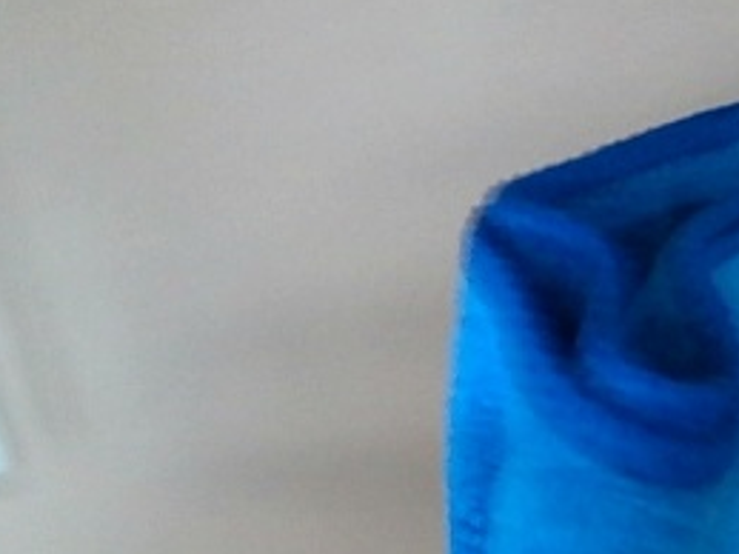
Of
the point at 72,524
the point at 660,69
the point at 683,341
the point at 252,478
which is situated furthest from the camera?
the point at 72,524

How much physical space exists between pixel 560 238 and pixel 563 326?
1.0 cm

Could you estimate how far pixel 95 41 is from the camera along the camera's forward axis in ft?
2.361

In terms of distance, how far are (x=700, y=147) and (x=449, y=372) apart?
0.490m

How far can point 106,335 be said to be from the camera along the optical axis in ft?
2.672

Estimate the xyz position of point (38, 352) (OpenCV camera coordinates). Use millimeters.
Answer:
(-242, 58, 885)

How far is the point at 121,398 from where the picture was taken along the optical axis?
2.711 feet

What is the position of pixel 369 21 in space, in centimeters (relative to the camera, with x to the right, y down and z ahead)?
(0.2, -12.9, 57.3)

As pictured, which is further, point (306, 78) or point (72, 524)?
point (72, 524)

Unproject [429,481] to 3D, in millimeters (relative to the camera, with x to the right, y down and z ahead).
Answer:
(35, 117, 635)

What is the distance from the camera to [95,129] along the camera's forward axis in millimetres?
747

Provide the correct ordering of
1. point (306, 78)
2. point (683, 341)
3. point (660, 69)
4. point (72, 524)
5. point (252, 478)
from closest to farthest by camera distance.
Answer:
point (683, 341)
point (660, 69)
point (306, 78)
point (252, 478)
point (72, 524)

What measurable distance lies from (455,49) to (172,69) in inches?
8.07

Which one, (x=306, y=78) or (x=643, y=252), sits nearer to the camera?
(x=643, y=252)

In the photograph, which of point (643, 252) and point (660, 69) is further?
point (660, 69)

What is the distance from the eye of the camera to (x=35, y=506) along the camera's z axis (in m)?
0.969

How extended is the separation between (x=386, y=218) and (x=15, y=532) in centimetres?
56.8

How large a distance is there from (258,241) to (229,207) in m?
0.027

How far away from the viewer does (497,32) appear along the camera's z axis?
525mm

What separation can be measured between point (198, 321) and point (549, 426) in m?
0.623

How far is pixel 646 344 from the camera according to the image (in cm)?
12.6

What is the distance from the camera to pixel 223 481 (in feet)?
2.529

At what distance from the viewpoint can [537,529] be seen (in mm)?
128
